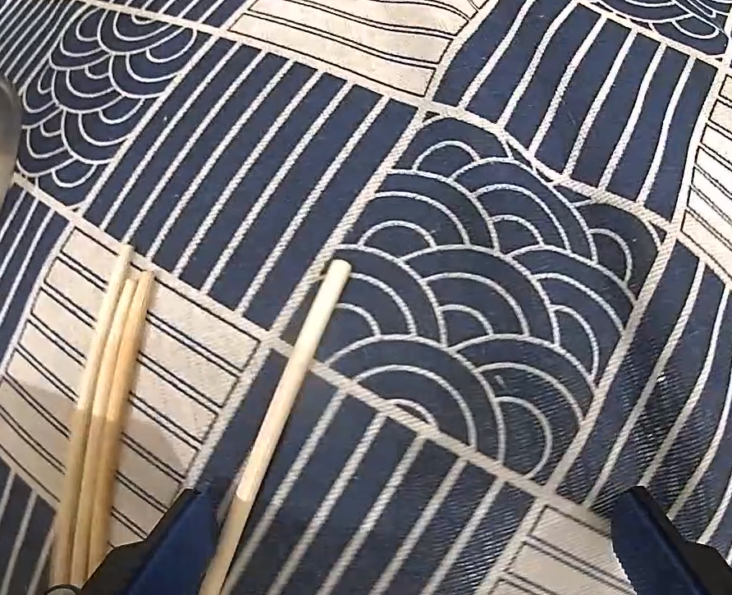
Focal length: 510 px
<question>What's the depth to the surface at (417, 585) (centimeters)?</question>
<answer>About 10.0 cm.</answer>
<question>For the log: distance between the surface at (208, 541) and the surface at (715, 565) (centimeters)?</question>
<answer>About 10.6 cm.</answer>
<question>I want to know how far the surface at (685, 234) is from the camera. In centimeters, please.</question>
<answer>About 11.0 cm.</answer>
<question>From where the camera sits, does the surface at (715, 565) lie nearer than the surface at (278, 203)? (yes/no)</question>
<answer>Yes.</answer>
